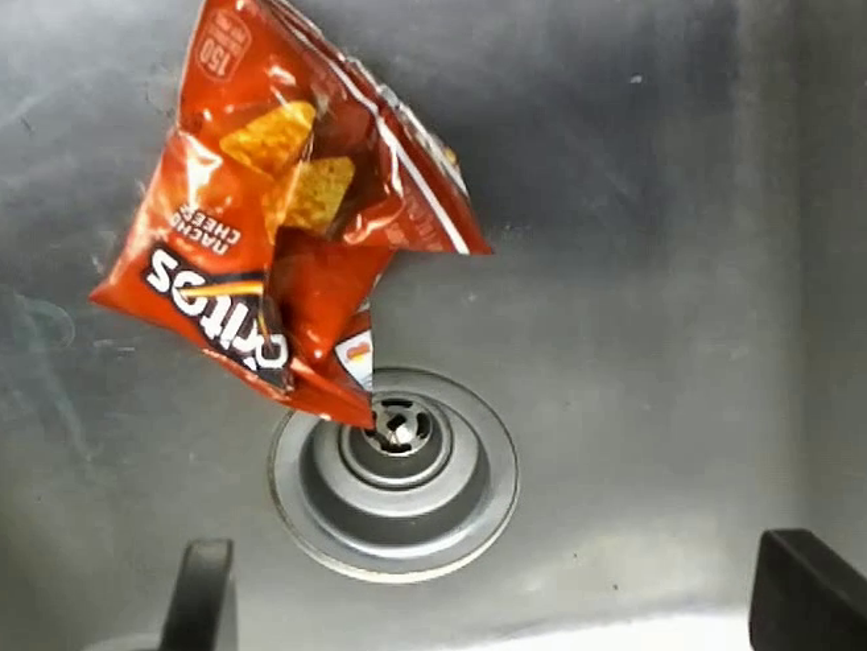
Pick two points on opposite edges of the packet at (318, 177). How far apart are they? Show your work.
Actual size ≈ 11.1 cm
Opposite edges: (219, 359), (372, 79)
Size in pixels = √((372 - 219)² + (359 - 79)²) = 319 px
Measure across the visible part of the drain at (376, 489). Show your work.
Actual size ≈ 11.6 cm
Opposite edges: (291, 532), (503, 427)
Size in pixels = √((503 - 291)² + (532 - 427)²) = 237 px
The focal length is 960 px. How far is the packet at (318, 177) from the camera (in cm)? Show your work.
Distance from the camera = focal length · actual size / size in pixels = 960 · 11.1 / 319 = 33.4 cm
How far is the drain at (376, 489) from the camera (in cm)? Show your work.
Distance from the camera = focal length · actual size / size in pixels = 960 · 11.6 / 237 = 47.0 cm
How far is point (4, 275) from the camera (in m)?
0.400
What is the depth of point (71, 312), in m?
0.409
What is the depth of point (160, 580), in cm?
48.5
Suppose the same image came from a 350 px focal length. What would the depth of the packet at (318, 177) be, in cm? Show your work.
Distance from the camera = focal length · actual size / size in pixels = 350 · 11.1 / 319 = 12.2 cm
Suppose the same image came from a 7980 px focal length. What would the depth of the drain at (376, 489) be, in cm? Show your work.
Distance from the camera = focal length · actual size / size in pixels = 7980 · 11.6 / 237 = 390.6 cm
